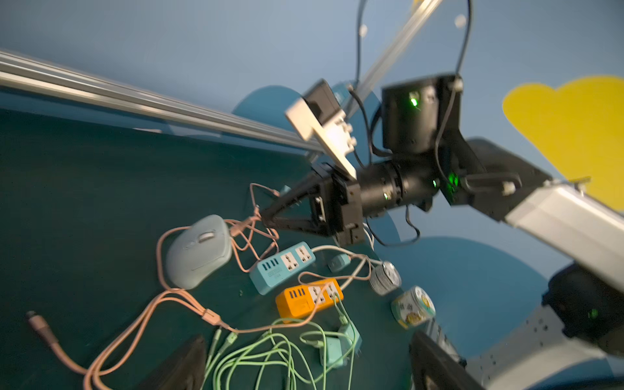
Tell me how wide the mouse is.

5.7 centimeters

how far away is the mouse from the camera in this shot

24.9 centimeters

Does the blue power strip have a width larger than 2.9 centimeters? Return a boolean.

true

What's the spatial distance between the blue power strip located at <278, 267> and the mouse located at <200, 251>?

18.1 centimeters

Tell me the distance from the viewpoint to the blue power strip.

40.7 centimeters

